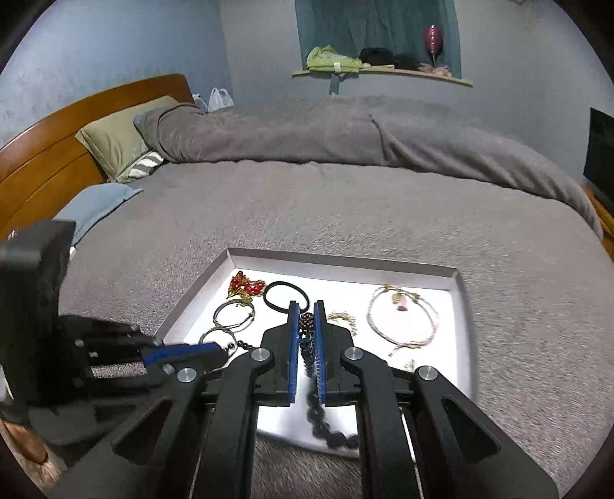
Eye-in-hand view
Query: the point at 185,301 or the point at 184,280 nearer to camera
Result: point at 185,301
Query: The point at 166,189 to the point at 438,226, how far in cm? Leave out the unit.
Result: 74.4
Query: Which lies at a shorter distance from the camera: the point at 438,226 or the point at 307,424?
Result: point at 307,424
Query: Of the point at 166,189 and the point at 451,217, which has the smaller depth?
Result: point at 451,217
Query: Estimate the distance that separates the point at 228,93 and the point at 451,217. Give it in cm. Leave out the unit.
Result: 232.1
